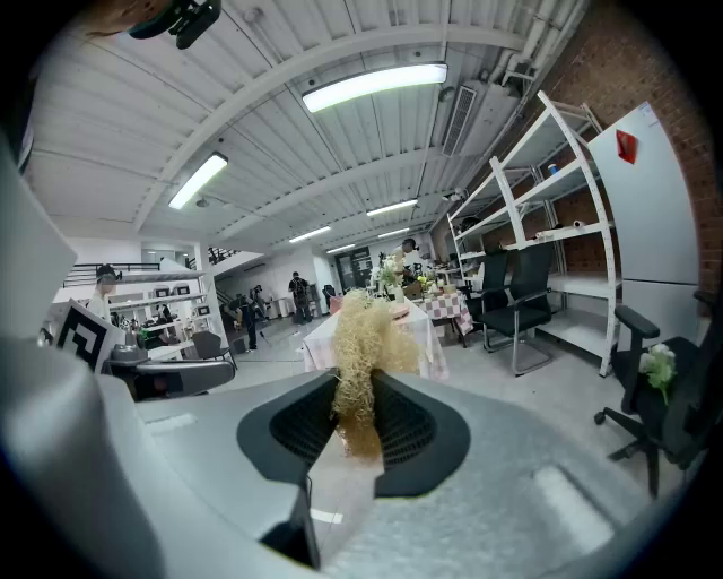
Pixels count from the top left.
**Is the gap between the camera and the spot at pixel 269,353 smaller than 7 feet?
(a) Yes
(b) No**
b

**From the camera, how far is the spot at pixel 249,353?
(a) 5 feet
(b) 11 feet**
b

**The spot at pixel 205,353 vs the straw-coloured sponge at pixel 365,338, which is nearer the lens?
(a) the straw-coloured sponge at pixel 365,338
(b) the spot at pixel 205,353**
a

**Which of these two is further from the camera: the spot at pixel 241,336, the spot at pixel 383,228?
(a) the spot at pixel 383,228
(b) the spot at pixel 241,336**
a

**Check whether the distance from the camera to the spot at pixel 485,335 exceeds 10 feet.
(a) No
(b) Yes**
a

